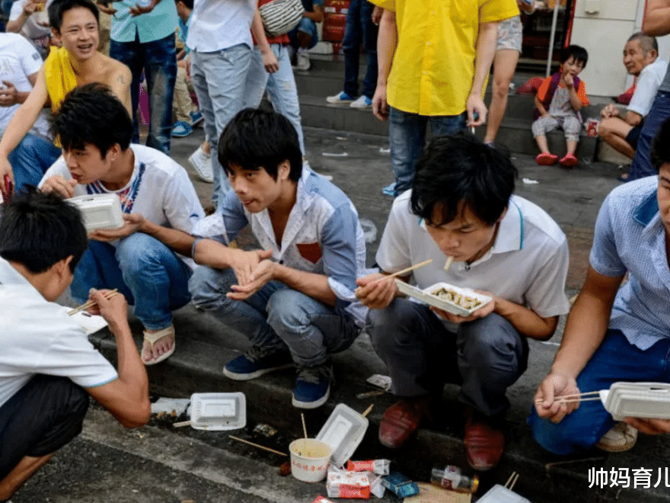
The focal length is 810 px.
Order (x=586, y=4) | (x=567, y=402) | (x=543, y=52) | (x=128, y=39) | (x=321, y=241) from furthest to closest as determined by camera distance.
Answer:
1. (x=543, y=52)
2. (x=586, y=4)
3. (x=128, y=39)
4. (x=321, y=241)
5. (x=567, y=402)

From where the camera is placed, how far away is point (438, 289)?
2563mm

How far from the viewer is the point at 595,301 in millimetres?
2695

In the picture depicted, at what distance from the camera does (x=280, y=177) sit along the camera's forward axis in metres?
2.88

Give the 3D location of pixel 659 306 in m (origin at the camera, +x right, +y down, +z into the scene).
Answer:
(1.03, 0.18, 2.60)

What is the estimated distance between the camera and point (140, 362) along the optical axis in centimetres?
262

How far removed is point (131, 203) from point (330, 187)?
88 centimetres

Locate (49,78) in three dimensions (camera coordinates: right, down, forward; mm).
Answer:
(-1493, -905, 4206)

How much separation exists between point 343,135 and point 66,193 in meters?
4.39

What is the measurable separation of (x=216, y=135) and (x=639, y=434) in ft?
9.58

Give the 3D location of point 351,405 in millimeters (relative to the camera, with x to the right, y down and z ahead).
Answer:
(61, 580, 3053)

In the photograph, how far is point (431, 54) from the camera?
13.3 ft

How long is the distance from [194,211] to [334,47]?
5989 mm

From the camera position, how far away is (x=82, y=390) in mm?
2507

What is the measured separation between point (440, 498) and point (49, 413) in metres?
1.30

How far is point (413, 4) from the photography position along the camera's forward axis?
159 inches

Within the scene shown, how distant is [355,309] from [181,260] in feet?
2.68

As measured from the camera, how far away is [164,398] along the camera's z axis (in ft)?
11.0

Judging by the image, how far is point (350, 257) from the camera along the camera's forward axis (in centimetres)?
295

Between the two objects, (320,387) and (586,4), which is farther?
(586,4)

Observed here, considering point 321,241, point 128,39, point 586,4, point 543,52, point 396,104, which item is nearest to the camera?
point 321,241

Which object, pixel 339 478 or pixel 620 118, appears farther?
pixel 620 118

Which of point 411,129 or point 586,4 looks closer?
point 411,129
